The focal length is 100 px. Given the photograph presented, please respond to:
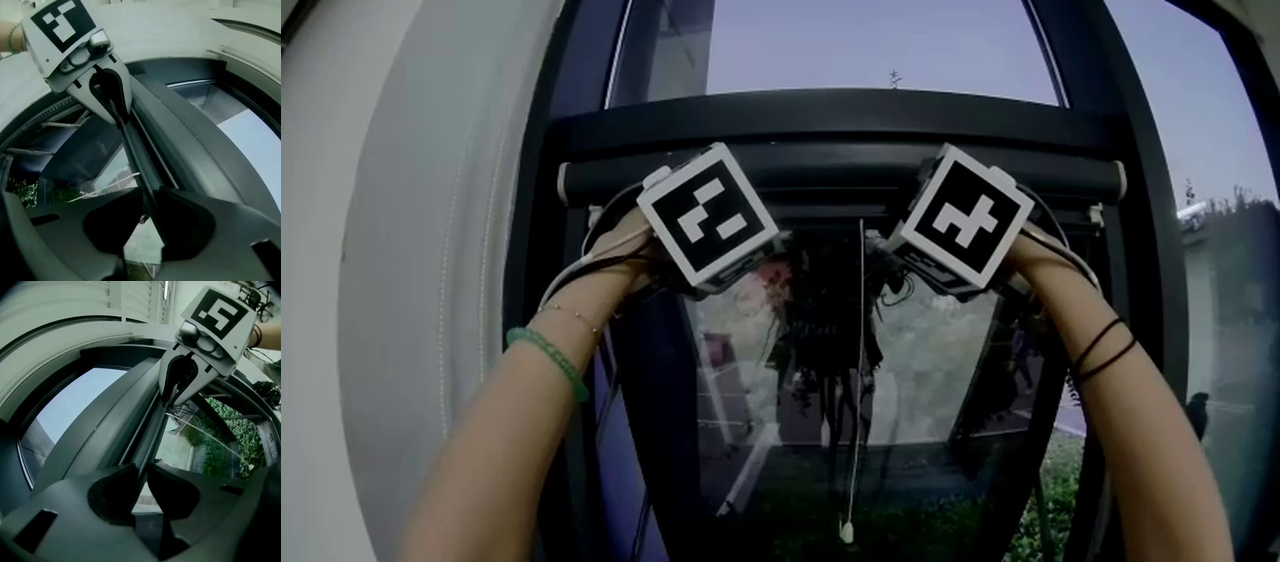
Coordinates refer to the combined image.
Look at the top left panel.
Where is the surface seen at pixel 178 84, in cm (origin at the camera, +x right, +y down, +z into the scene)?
(19.8, -29.9, 44.8)

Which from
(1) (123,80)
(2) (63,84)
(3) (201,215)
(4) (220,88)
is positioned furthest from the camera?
(4) (220,88)

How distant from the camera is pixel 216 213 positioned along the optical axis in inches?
1.25

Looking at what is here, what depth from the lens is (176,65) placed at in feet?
1.238

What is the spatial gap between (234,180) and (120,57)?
1.552 feet

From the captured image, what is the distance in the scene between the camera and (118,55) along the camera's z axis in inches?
11.86

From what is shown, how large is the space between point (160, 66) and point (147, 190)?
1.562 feet

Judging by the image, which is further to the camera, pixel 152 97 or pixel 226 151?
pixel 152 97

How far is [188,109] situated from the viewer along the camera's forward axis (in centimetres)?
13.6

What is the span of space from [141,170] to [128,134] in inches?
2.20

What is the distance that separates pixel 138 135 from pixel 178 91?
472 millimetres

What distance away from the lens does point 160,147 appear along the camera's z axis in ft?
0.376

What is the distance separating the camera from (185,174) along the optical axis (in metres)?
0.091

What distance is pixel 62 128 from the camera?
37.8cm

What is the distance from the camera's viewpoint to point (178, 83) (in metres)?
0.447

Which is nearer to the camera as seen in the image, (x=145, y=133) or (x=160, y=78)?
(x=145, y=133)

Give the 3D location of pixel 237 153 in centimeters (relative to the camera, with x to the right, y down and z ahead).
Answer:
(12.6, 1.8, 9.2)

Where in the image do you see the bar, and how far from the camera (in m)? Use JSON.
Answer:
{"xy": [135, 152], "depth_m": 0.126}
